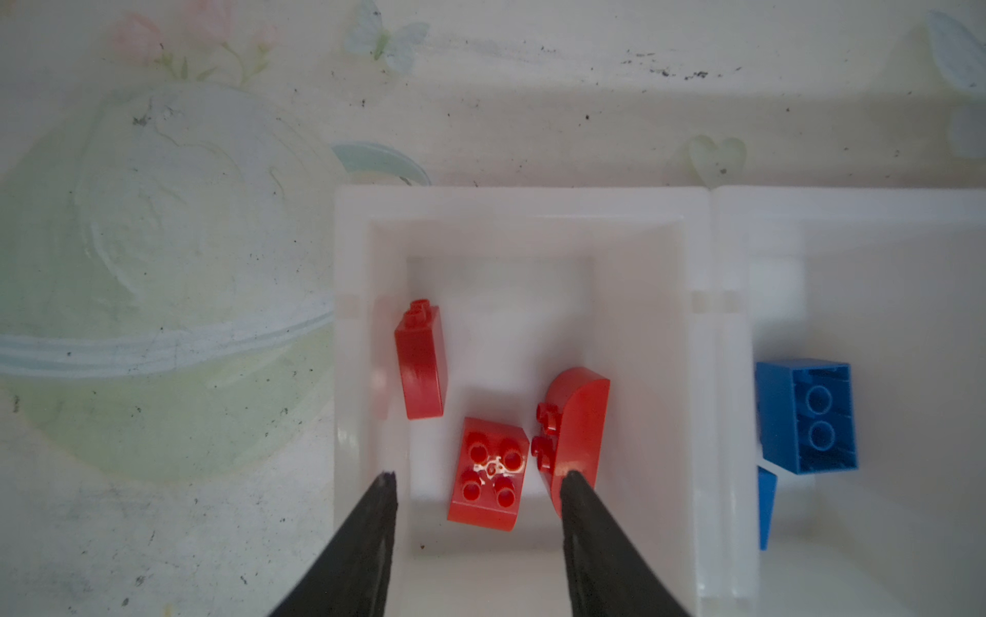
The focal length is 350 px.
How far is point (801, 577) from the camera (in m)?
0.160
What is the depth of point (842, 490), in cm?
16.8
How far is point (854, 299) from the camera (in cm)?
16.3
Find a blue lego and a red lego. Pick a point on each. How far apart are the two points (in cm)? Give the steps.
Blue lego: at (802, 388), depth ~ 16.7 cm
Red lego: at (488, 485), depth ~ 16.2 cm
Offset across the image ~ 15.8 cm
Depth offset = 16.7 - 16.2 = 0.5 cm
Straight-line distance = sqrt(offset across the image**2 + depth offset**2) = sqrt(15.8**2 + 0.5**2) = 15.8 cm
